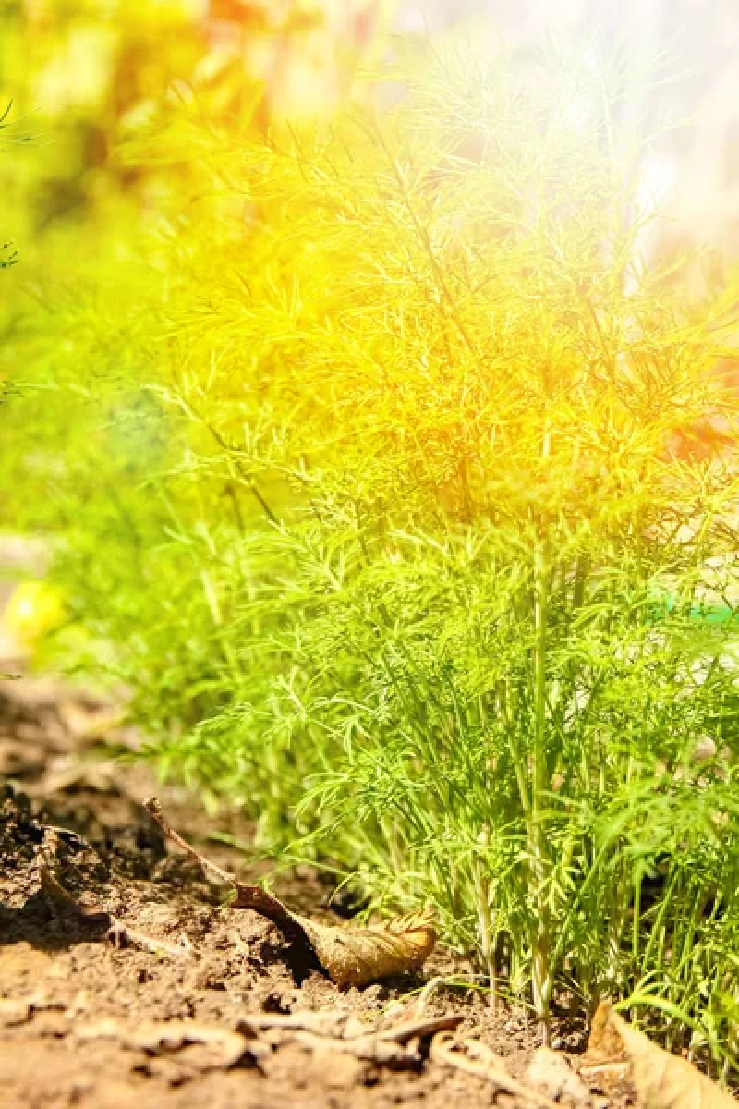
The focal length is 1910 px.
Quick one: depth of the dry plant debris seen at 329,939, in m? 0.658m.
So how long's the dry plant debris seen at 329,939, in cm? It's about 11.0cm long.
